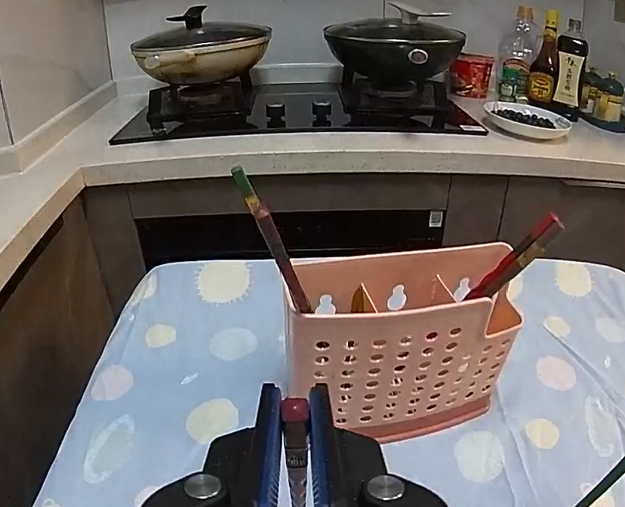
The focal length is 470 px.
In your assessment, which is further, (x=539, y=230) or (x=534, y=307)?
(x=534, y=307)

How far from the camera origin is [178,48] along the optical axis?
83.5 centimetres

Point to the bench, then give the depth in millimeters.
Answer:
(157, 390), 402 millimeters

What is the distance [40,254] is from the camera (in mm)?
619

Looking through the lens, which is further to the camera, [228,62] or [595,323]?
[228,62]

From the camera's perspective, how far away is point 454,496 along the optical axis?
0.31 meters

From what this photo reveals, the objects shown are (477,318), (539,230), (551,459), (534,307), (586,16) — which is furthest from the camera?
(586,16)

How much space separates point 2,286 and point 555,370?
0.67m

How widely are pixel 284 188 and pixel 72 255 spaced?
1.314ft

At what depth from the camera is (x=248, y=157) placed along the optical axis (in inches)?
30.34

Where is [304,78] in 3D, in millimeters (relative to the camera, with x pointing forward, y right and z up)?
(1245, -19, 495)

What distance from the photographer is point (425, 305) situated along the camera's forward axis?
373mm

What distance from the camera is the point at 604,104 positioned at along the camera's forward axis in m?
0.99

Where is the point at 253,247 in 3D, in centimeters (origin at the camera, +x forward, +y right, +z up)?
(88.6, -11.3, 1.1)

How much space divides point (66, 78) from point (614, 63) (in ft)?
4.77

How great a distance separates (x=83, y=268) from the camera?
2.628ft

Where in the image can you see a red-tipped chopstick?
(294,465)

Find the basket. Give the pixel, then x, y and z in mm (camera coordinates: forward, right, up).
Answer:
[400, 360], at (313, 61, -74)

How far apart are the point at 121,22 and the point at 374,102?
2.518 ft

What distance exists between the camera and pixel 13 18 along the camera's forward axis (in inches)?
26.47
